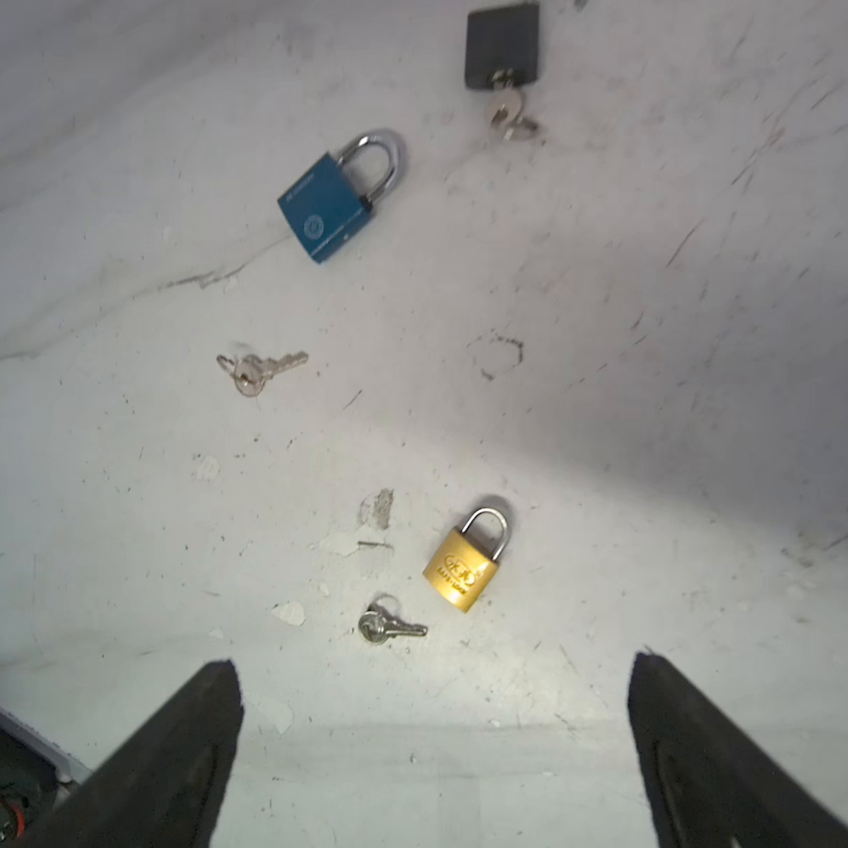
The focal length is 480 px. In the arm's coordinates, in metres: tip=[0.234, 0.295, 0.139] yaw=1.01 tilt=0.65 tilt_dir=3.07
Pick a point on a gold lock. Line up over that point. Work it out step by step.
Gold lock: at (463, 570)
Where the gripper would land: (516, 560)
Offset right in the picture ≈ -0.020 m
Offset up in the picture ≈ -0.003 m
Picture right, in the arm's axes = (cos(yaw), sin(yaw)) = (cos(1.01), sin(1.01)) = (0.532, 0.847)
Picture up, in the arm's axes = (-sin(yaw), cos(yaw)) = (-0.847, 0.532)
Move = offset right × picture right + offset up × picture up = -0.020 × (0.532, 0.847) + (-0.003) × (-0.847, 0.532) = (-0.008, -0.019) m
New position = tip + move = (0.234, 0.295) + (-0.008, -0.019) = (0.226, 0.276) m
Length of the move = √((-0.008)² + (-0.019)²) = 0.021 m
Lined up before the move (within 0.02 m)? 0.021 ≥ 0.02, so no
